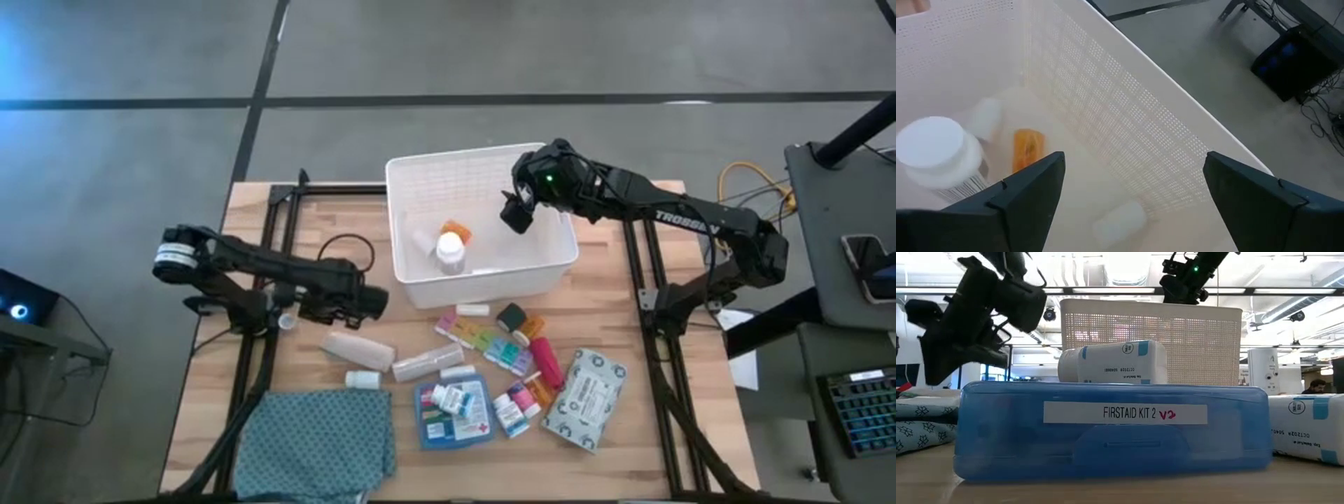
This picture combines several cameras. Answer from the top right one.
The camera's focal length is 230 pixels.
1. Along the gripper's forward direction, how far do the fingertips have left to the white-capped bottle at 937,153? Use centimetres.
7.5 cm
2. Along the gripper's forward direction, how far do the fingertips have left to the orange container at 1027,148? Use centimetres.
19.4 cm
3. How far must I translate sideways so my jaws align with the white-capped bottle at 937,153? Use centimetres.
Left by 16.4 cm
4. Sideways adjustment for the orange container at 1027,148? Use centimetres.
Left by 14.0 cm
